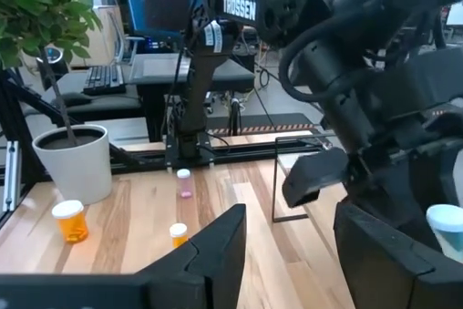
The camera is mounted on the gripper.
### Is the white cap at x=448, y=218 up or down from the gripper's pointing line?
Down.

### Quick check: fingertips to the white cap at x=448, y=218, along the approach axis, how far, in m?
0.09 m.

